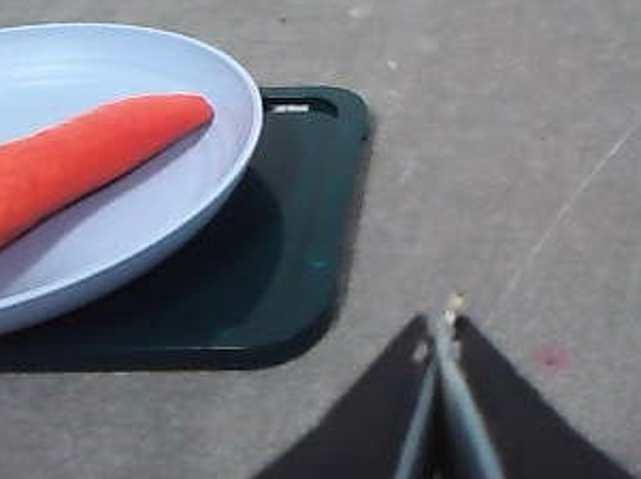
The depth at the carrot at <7, 192> is 0.324 metres.
Comparing the spot at <7, 475> and the spot at <363, 441>, the smaller distance from the camera belongs to the spot at <363, 441>.
Measured from the camera, the closer of the spot at <203, 209> and the spot at <316, 13> is the spot at <203, 209>.
The spot at <571, 277> has a depth from the camera of 0.318 metres.
The camera is separated from the spot at <309, 277> by 0.322 metres.
The estimated depth of the spot at <28, 220> from the camera is 0.332 metres.
The estimated distance from the spot at <363, 441> to the carrot at <7, 192> is 0.254 metres.
